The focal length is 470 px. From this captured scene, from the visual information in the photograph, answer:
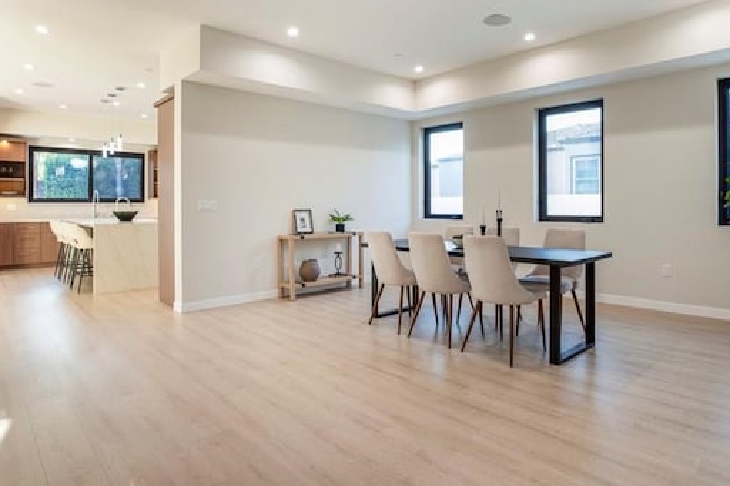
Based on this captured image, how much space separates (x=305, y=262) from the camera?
605 cm

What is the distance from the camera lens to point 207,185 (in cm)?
541

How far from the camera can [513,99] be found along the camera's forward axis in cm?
595

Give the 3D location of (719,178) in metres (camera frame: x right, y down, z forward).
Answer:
(3.56, -0.64, 4.49)

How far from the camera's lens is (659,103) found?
4.81 meters

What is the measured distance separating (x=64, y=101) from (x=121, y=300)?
169 inches

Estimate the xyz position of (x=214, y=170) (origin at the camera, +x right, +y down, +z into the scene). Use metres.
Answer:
(-1.70, -0.84, 5.45)

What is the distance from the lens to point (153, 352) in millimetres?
3870

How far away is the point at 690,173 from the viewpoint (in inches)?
182

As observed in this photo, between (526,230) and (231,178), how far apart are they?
377cm

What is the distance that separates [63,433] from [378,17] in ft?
13.3

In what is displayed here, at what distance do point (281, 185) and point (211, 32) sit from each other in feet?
6.46

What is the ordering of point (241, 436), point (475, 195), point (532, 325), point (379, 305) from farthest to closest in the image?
point (475, 195)
point (379, 305)
point (532, 325)
point (241, 436)

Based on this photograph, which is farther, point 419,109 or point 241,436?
point 419,109

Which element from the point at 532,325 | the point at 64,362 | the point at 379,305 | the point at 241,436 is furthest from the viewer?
the point at 379,305

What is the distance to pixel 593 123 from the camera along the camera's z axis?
549 cm

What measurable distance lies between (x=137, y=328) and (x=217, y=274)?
1115 millimetres

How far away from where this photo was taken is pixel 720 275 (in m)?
4.52

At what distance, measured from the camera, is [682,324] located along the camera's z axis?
4.39 m

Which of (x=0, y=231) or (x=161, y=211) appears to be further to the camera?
(x=0, y=231)

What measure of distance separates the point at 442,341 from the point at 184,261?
9.78 ft

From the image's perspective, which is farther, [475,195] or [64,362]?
[475,195]

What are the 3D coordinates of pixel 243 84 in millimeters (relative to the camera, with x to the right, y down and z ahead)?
(-1362, -1786, 5301)
